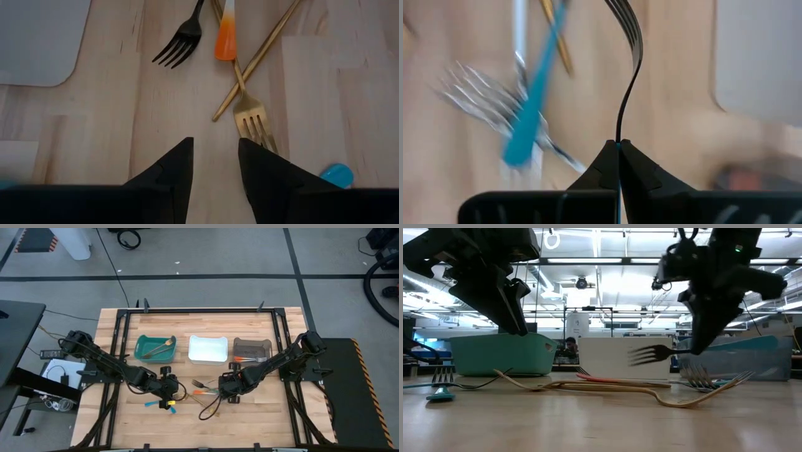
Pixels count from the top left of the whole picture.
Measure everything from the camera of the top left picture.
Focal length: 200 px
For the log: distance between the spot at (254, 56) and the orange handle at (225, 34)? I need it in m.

0.03 meters

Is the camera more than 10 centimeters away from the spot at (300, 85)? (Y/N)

Y

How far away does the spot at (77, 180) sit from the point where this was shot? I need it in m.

0.18 meters

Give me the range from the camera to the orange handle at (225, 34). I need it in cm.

18 centimeters

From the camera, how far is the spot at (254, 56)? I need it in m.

0.19 meters

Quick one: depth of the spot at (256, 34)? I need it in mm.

196 millimeters

